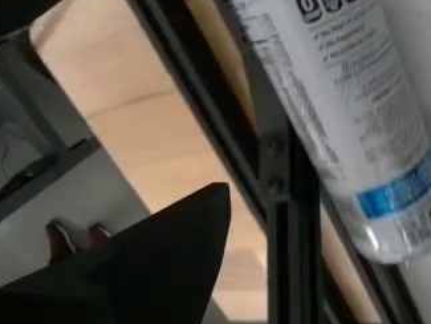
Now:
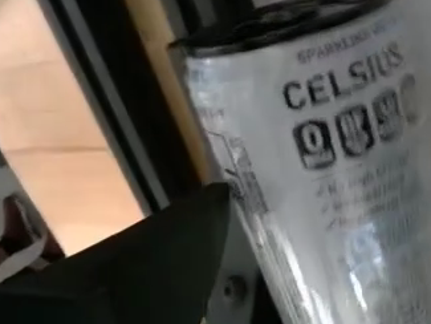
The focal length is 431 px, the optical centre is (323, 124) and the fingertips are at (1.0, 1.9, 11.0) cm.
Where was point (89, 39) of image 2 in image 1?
[152, 0]
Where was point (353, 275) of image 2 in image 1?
[345, 92]
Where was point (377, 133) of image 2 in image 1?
out of view
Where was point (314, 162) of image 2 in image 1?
[310, 18]
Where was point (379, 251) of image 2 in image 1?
[359, 73]
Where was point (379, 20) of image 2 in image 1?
out of view
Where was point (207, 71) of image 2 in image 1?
out of view
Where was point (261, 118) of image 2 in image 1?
out of view
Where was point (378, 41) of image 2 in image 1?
out of view
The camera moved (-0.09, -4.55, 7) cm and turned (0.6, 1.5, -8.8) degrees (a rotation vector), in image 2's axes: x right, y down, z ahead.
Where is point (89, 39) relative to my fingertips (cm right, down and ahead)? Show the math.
Same point in image 1: (152, 0)
Lens distortion: small
Corrected for the turn = (152, 0) rotated by (-0.6, -1.5, 8.8) degrees = (160, -22)
Parallax in x = 160 - 89 = 71 px
Pixels from centre = 160 - 323 = -163 px
Depth = (focal length * move right - pixels from centre * move ahead) / parallax = (431 * (-0.09) - (-163) * 7) / 71 = (-38.79 - (-1141)) / 71 = 1102.21 / 71 = 15.5 cm
Right of the camera = (x - centre x) * depth / focal length = (89 - 323) * 15.5 / 431 = -8.4 cm
Down from the camera = (y - centre y) * depth / focal length = (39 - 124) * 15.5 / 431 = -3.1 cm
Offset = (right, down, depth) - fingertips = (-8.4, -3.1, 15.5) - (1.0, 1.9, 11.0) = (-9.4, -5.0, 4.5) cm
Between the fingers? no
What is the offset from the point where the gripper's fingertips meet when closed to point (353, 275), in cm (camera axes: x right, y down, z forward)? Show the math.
Same point in image 1: (345, 92)
Lens distortion: small
Corrected for the turn = (345, 92) rotated by (-0.6, -1.5, 8.8) degrees = (338, 99)
Parallax in y = 99 - 275 = -176 px
Pixels from centre = 99 - 124 = -25 px
Depth = (focal length * move down - pixels from centre * move ahead) / parallax = (431 * (-4.55) - (-25) * 7) / (-176) = (-1961.05 - (-175)) / (-176) = -1786.05 / (-176) = 10.1 cm
Right of the camera = (x - centre x) * depth / focal length = (353 - 323) * 10.1 / 431 = 0.7 cm
Down from the camera = (y - centre y) * depth / focal length = (275 - 124) * 10.1 / 431 = 3.5 cm
Offset = (right, down, depth) - fingertips = (0.7, 3.5, 10.1) - (1.0, 1.9, 11.0) = (-0.3, 1.6, -0.9) cm
Between the fingers? maybe
